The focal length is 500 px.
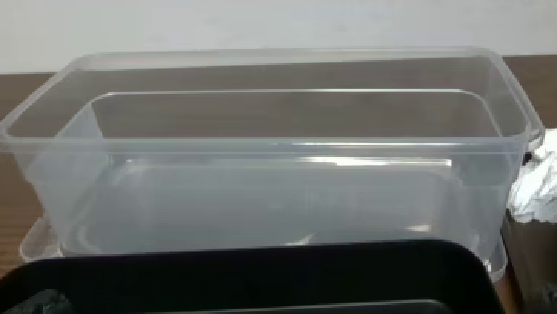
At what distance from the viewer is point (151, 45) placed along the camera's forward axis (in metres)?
0.616

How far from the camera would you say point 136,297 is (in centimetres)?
30.4

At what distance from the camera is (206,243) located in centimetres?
33.2

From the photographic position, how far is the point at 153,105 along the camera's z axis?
1.346 ft

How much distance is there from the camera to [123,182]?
307 mm

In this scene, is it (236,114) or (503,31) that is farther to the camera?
(503,31)

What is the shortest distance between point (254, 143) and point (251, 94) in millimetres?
129

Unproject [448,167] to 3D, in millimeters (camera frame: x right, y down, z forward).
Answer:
(93, 5, 269)

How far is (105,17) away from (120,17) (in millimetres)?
19

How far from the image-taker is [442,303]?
293mm

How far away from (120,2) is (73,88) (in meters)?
0.243

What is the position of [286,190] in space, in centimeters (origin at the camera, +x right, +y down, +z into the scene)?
(0.5, 1.9, 29.2)

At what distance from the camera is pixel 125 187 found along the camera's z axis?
1.013 feet

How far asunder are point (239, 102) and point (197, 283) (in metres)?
0.157

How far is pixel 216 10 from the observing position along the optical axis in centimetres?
58.5

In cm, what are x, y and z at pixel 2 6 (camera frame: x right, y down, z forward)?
(-33.3, -18.1, 60.5)

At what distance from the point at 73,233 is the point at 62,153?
0.228ft

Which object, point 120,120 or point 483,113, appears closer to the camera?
point 483,113

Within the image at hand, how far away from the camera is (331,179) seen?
28.2 cm

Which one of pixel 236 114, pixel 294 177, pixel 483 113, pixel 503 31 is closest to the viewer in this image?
pixel 294 177

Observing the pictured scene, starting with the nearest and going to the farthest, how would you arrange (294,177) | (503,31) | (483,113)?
(294,177) < (483,113) < (503,31)

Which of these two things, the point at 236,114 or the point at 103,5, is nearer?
the point at 236,114

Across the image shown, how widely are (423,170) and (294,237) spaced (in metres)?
0.091
